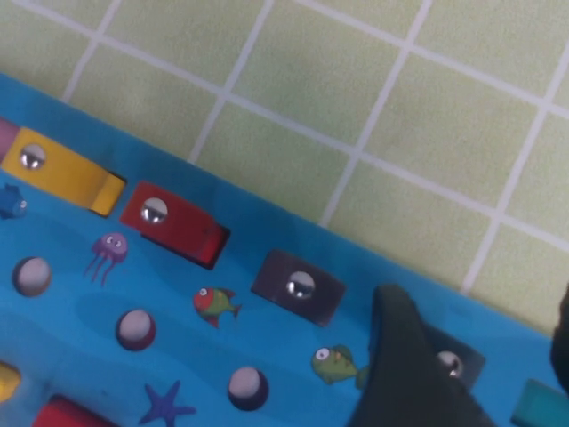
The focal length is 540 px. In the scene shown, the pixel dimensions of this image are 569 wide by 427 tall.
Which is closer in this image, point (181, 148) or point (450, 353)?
point (450, 353)

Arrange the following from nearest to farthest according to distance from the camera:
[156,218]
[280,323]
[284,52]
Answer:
[156,218], [280,323], [284,52]

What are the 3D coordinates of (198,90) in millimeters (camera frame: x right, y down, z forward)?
(-27, -45, 188)

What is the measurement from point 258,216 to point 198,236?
25mm

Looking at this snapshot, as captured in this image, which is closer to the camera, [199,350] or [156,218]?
[156,218]

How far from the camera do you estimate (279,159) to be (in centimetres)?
18.3

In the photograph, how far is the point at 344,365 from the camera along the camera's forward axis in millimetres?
164

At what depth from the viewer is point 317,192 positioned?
0.180 m

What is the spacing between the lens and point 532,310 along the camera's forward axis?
0.170m

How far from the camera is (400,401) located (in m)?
0.069

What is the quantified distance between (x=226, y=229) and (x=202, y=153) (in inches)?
1.20

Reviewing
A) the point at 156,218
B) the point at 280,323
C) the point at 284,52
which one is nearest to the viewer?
the point at 156,218

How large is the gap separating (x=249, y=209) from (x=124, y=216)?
1.61 inches

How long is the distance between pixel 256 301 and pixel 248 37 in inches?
3.63

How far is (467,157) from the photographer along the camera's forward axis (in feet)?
0.587

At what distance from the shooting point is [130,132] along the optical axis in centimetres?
18.7

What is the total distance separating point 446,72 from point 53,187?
0.131 m

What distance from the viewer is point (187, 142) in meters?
0.185

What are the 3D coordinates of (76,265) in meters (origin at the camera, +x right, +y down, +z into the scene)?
(-0.064, 0.015, 0.173)

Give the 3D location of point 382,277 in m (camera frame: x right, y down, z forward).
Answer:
(0.033, 0.018, 0.166)

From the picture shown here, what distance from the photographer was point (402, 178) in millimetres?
179

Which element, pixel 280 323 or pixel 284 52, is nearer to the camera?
pixel 280 323

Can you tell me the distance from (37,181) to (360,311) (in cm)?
10.1
